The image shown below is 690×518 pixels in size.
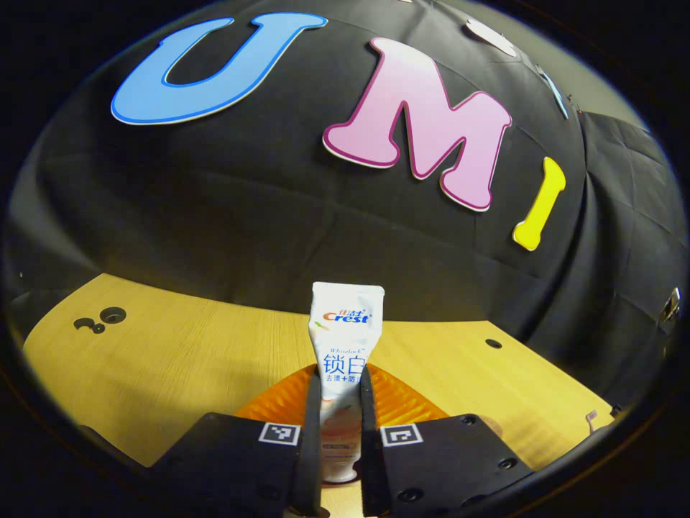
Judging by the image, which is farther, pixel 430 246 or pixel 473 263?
pixel 473 263

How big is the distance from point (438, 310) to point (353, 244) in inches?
11.36

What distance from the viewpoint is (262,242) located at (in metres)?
0.323

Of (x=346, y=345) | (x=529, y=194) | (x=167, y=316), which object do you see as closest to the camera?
(x=346, y=345)

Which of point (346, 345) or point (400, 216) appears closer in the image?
point (346, 345)

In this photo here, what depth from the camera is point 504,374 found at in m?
0.324

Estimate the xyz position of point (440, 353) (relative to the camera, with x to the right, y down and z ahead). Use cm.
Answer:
(18.7, 20.7, 38.5)

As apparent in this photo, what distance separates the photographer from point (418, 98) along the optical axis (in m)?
0.258

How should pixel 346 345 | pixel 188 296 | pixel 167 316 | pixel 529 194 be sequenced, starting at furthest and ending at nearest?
1. pixel 529 194
2. pixel 188 296
3. pixel 167 316
4. pixel 346 345

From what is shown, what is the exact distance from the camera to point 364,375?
0.115 metres

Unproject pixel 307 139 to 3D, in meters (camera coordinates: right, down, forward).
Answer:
(-0.048, -0.178, 0.264)

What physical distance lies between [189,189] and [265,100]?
0.173m

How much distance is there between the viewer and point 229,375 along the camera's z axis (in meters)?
0.224

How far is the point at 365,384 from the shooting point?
0.348ft

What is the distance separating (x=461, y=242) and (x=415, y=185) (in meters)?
0.167

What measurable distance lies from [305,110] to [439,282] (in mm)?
418

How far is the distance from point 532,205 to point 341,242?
0.491 meters

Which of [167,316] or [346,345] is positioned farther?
[167,316]

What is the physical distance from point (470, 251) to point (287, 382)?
434 mm

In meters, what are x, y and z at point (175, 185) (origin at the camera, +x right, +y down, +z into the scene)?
(-0.239, -0.121, 0.245)

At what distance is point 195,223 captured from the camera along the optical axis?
0.926ft

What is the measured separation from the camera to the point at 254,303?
1.233 feet

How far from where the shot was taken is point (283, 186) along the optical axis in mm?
289
